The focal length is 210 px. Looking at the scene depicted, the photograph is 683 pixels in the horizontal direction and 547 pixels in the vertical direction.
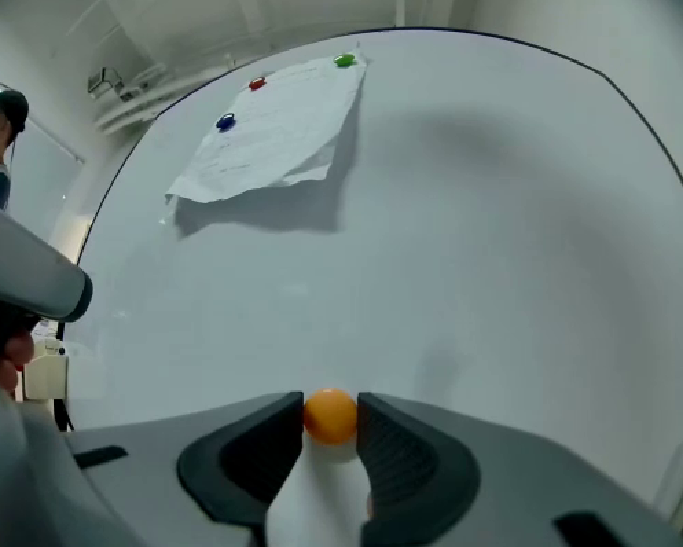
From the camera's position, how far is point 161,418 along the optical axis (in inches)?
4.51

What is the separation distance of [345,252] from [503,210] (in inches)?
4.13

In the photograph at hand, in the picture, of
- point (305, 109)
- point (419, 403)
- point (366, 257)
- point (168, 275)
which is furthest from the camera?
point (305, 109)

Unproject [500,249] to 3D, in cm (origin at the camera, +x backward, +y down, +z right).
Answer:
(-10.6, -1.6, 9.3)

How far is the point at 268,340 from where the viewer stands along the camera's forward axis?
4.68 inches

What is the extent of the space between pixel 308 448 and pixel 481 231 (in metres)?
0.160

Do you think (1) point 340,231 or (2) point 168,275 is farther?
(2) point 168,275

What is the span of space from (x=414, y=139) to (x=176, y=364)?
0.261 meters

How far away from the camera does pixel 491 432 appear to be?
0.246 feet

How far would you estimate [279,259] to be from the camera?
0.448ft

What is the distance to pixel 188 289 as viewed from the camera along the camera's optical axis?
149mm

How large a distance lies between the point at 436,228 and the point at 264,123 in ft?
0.719

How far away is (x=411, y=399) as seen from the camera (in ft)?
0.301

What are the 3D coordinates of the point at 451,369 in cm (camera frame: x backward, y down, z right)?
(-9.3, 4.7, 5.7)

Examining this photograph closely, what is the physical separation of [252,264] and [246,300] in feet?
0.086

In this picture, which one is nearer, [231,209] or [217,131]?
[231,209]

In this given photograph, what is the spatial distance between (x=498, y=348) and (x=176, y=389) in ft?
0.731

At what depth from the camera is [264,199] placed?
0.159 m

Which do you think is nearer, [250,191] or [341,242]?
[341,242]

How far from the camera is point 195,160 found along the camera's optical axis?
0.218 metres

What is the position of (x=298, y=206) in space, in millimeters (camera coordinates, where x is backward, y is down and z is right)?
(-148, -49, -31)

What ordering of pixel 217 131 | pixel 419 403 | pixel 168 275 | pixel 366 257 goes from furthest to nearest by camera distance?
pixel 217 131 → pixel 168 275 → pixel 366 257 → pixel 419 403

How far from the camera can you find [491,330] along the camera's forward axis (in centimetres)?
9.4
